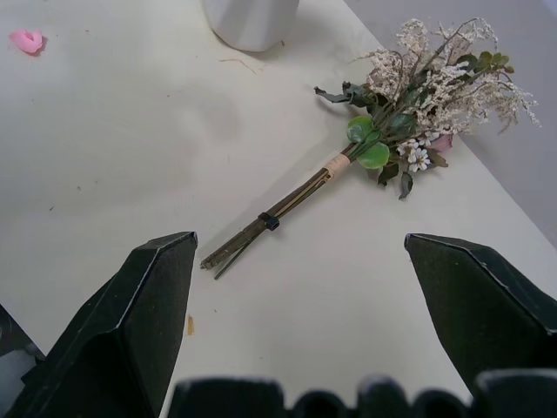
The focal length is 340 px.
### Compared to the spot at <378, 126>, how much farther from the lens is the spot at <330, 72> (metres)? A rough figure will do. Answer in a sentence.
The additional distance from the camera to the spot at <330, 72>, beyond the spot at <378, 126>, is 0.06 m.

